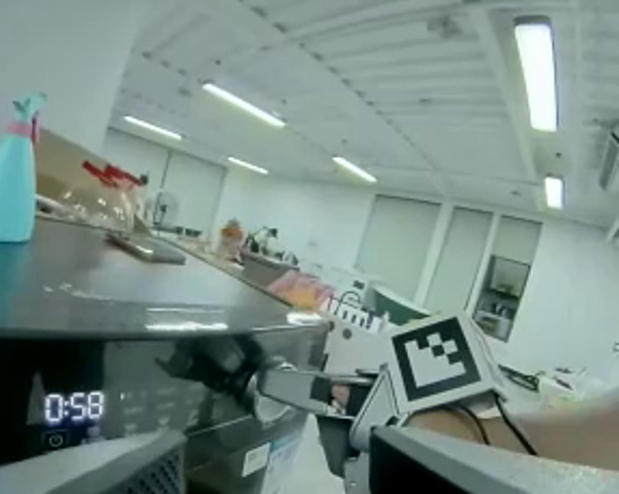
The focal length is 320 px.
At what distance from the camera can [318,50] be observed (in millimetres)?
2902

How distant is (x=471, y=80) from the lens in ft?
8.549

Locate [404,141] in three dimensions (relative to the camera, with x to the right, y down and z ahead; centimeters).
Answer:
(136.1, -151.4, 446.1)

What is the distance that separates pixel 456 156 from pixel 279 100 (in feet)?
8.641

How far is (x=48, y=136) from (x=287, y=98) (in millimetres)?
3483

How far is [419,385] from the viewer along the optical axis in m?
0.202

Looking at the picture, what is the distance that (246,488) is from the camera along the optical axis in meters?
0.318

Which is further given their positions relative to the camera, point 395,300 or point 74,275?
point 395,300

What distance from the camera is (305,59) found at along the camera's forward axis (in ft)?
9.963

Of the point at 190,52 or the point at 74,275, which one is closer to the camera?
the point at 74,275

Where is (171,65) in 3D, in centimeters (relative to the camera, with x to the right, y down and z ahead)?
(-183.1, -249.5, 385.6)

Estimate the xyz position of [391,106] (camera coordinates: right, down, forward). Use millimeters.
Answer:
(984, -1670, 3663)

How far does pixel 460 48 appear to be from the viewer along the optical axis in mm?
2240

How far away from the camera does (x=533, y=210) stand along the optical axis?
4942 mm

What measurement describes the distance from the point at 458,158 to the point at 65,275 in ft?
16.560

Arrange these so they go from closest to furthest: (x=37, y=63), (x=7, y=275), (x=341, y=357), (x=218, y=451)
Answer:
(x=7, y=275) < (x=218, y=451) < (x=37, y=63) < (x=341, y=357)

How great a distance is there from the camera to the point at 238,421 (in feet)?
0.948

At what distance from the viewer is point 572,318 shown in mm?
4245

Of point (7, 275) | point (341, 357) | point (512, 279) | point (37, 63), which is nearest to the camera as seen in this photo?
point (7, 275)

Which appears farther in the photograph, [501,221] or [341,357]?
[501,221]

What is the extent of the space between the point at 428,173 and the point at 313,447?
14.534 ft

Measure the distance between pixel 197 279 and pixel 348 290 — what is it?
545.9 centimetres

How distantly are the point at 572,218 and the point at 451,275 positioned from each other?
2.255 m
